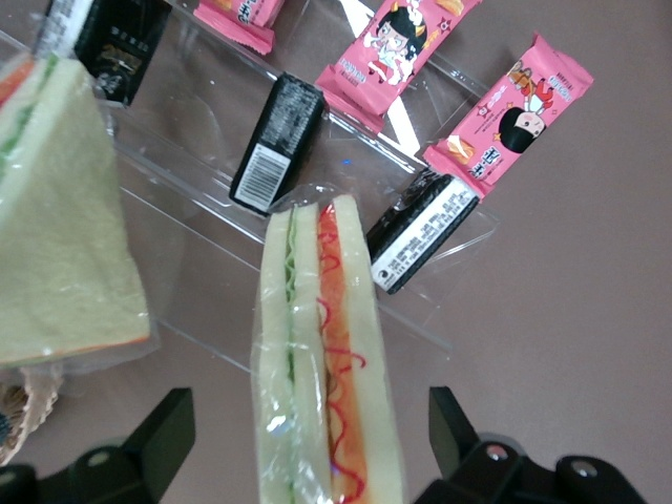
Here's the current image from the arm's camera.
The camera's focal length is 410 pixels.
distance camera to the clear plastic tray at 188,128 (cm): 34.8
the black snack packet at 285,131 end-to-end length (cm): 7.2
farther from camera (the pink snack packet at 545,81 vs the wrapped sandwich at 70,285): pink snack packet
